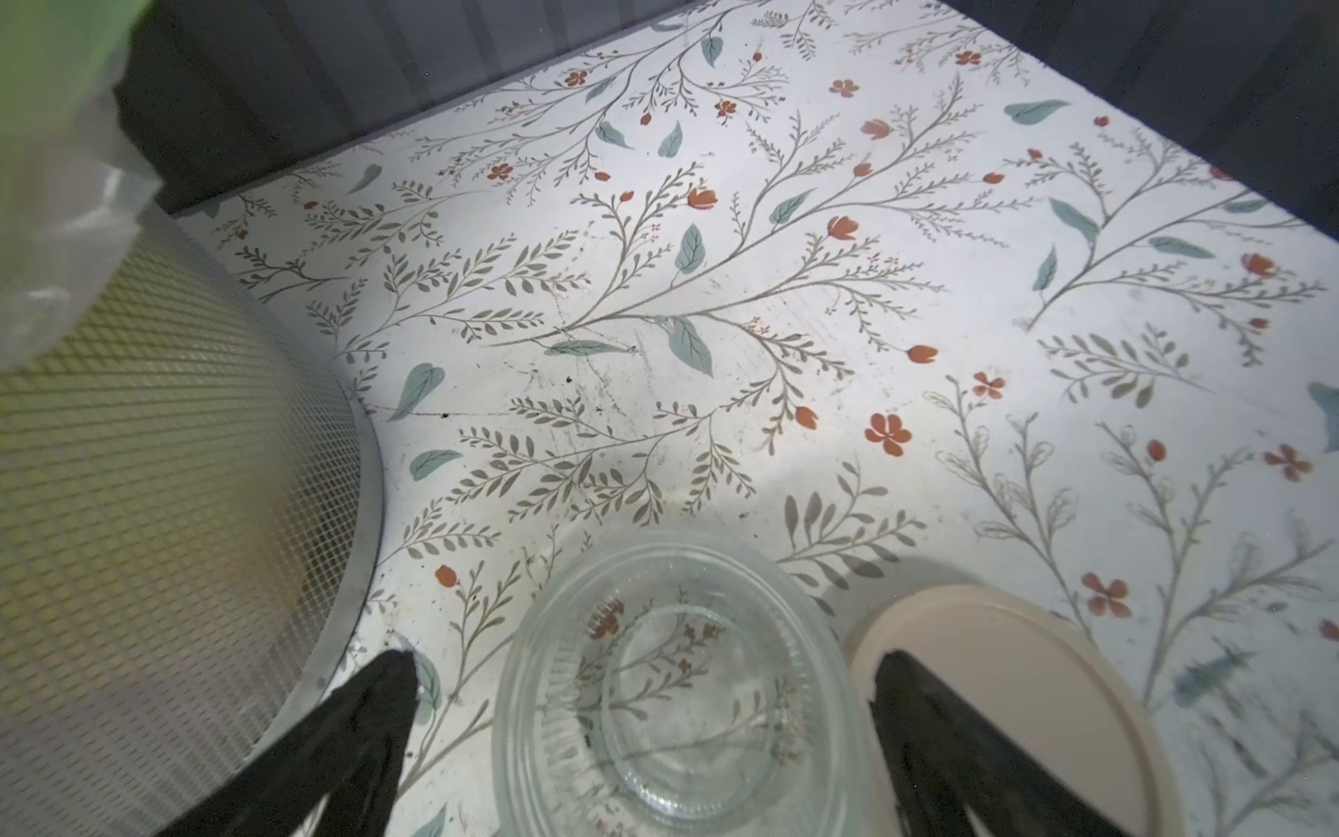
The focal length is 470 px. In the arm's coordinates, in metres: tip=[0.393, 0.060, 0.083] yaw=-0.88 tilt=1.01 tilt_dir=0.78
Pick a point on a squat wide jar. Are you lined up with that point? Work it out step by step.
Squat wide jar: at (674, 689)
Where the gripper would land if lowered vertically: (679, 692)
Gap right in the picture: about -0.001 m
Gap up in the picture: about 0.001 m
Picture right, in the arm's axes = (cos(yaw), sin(yaw)) = (cos(-0.88), sin(-0.88)) = (0.637, -0.771)
Picture up, in the arm's axes = (-sin(yaw), cos(yaw)) = (0.771, 0.637)
Move = gap right * picture right + gap up * picture up = -0.001 * (0.637, -0.771) + 0.001 * (0.771, 0.637) = (0.000, 0.001) m
New position = tip + move = (0.393, 0.060) + (0.000, 0.001) = (0.393, 0.061) m
Distance to move = sqrt(0.000^2 + 0.001^2) = 0.001 m
Lined up (within 0.02 m)? 0.001 < 0.02, so yes
